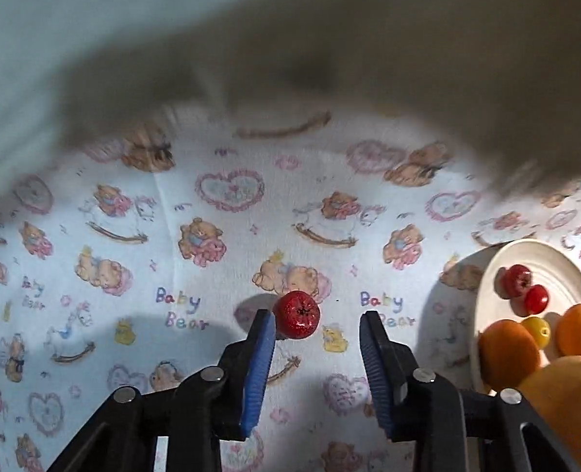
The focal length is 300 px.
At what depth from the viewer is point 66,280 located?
16.9 cm

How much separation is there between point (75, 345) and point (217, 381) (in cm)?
14.5

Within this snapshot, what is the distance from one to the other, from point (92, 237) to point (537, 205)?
307 mm

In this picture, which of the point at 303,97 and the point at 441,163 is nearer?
the point at 303,97

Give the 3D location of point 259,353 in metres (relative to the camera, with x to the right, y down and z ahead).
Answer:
(-0.011, 0.039, 0.095)

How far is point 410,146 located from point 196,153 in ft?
0.318

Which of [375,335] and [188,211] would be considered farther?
[188,211]

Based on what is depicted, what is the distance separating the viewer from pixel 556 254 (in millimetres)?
190

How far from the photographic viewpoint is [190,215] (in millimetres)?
163

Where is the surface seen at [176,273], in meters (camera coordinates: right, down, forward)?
(-0.073, 0.023, 0.180)

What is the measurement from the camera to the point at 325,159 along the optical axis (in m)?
0.132

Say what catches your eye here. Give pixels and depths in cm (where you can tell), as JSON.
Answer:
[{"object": "plate", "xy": [563, 267], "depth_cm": 18.9}, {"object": "blurred striped towel", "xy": [315, 29], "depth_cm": 8.4}, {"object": "big yellow apple", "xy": [578, 408]}, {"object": "cloth", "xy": [199, 218], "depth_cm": 16.6}, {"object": "stray red fruit", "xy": [295, 313], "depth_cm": 15.6}]

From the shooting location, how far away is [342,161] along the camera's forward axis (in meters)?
0.134

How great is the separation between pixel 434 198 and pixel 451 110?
0.219 feet

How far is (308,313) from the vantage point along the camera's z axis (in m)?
0.159

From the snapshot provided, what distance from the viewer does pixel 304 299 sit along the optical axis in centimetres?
16.2

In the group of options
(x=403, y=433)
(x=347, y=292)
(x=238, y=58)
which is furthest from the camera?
(x=347, y=292)

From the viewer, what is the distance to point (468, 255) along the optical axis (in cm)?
20.0
